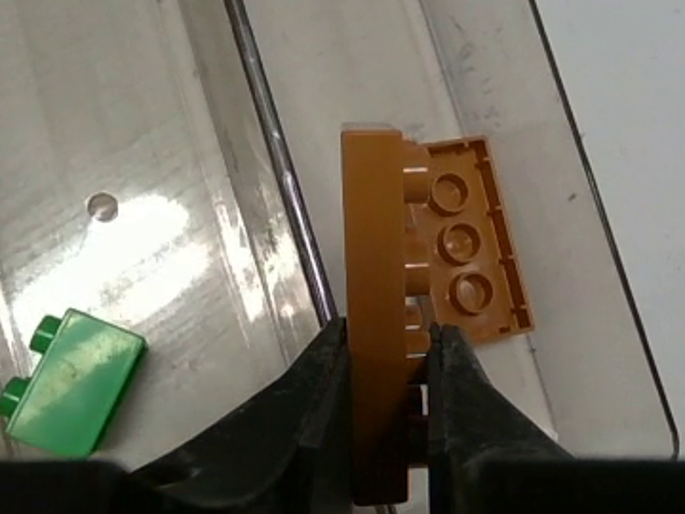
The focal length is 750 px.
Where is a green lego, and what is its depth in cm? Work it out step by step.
Pixel: (59, 410)
Endpoints: (35, 446), (98, 320)
Size in the image = sqrt((98 - 35)^2 + (446 - 320)^2) = 141 px
True size: about 3.1 cm
Distance from the camera = focal length * true size / size in the image = 750 * 3.1 / 141 = 16.5 cm
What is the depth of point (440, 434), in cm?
8.9
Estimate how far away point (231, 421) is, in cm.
9.4
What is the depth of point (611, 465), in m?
0.035
